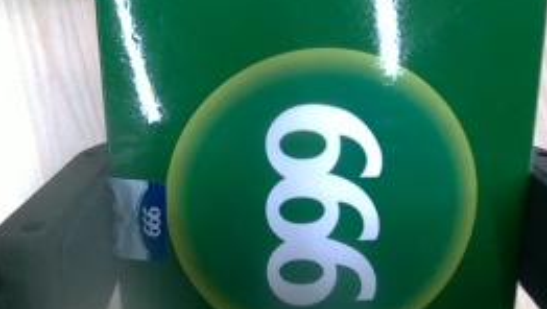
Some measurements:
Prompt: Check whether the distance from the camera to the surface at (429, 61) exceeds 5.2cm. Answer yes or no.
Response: yes

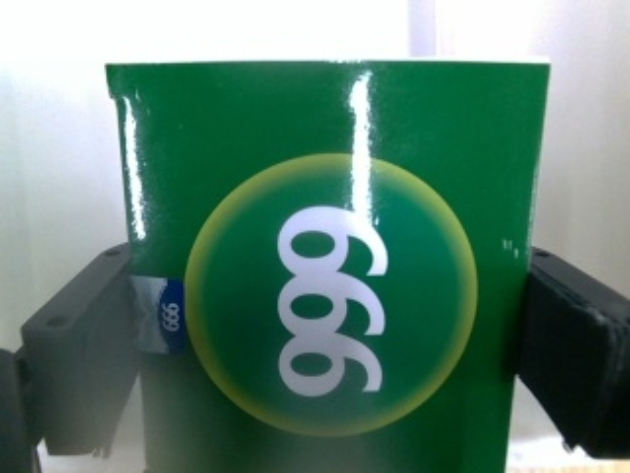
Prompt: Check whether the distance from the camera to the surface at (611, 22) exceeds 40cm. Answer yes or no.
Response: no

